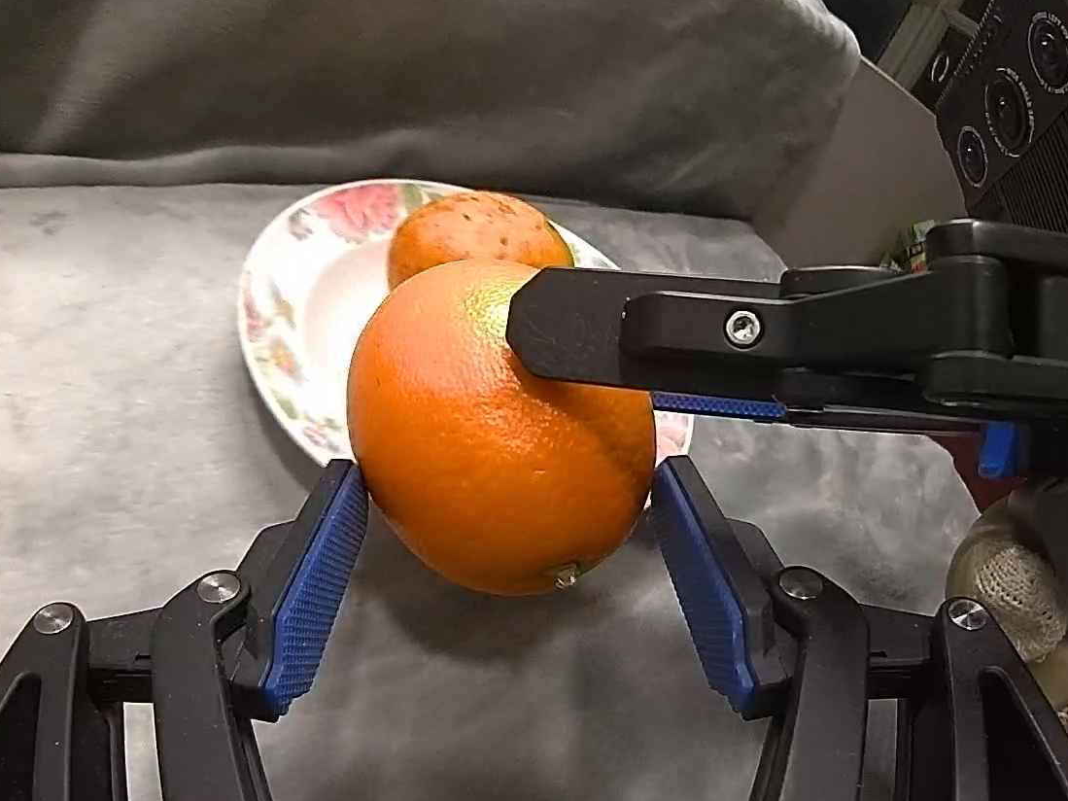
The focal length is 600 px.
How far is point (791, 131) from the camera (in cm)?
42.5
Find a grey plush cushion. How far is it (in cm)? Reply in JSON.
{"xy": [27, 363], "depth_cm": 15.8}
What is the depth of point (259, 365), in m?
0.169
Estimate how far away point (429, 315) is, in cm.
11.2
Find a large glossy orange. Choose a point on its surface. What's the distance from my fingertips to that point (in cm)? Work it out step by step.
Where the fingertips would meet: at (510, 469), depth: about 13.1 cm
Large glossy orange: at (513, 481), depth: about 9.8 cm
Forward = object depth - fingertip depth = 9.8 - 13.1 = -3.3 cm
Right of the fingertips: about 0.1 cm
Down from the fingertips: about -0.6 cm
Distance = sqrt(forward^2 + right^2 + down^2) = sqrt((-3.3)^2 + 0.1^2 + (-0.6)^2) = 3.4 cm
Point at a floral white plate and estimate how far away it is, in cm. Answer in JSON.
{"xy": [314, 275], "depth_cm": 22.2}
